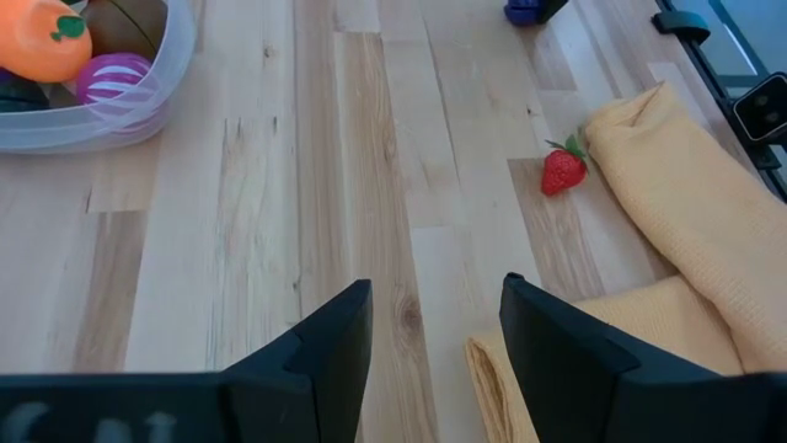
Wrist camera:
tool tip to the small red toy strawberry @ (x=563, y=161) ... 22.6 centimetres
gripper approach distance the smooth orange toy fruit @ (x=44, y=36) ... 15.9 centimetres
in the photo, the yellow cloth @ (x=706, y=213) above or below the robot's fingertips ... above
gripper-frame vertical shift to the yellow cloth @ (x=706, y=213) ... 3.7 centimetres down
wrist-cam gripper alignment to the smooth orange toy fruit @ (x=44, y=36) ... 21.8 centimetres left and 8.1 centimetres up
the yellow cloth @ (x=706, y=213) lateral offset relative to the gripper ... 22.3 centimetres right
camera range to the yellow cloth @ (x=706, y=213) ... 29.8 centimetres
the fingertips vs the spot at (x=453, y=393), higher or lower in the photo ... higher
